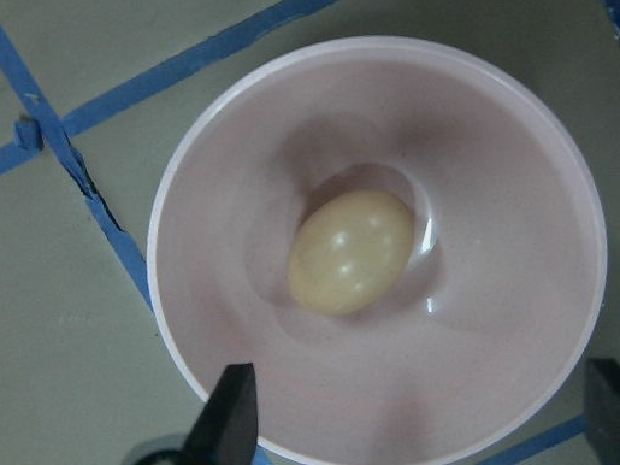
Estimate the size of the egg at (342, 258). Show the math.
Actual span ≈ 5.6 cm
Opposite edges: (299, 302), (400, 201)
Apparent span = √((400 - 299)² + (302 - 201)²) = 143 px
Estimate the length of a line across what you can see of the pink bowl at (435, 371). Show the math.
Actual span ≈ 14.9 cm
Opposite edges: (148, 251), (606, 251)
Apparent span = 606 - 148 = 458 px
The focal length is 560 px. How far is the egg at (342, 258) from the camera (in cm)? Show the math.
Depth = focal length × actual span / apparent span = 560 × 5.6 / 143 = 21.9 cm
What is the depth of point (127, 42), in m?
0.227
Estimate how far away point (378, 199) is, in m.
0.219
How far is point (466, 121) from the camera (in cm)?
21.0
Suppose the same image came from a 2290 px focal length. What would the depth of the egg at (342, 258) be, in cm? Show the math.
Depth = focal length × actual span / apparent span = 2290 × 5.6 / 143 = 89.7 cm
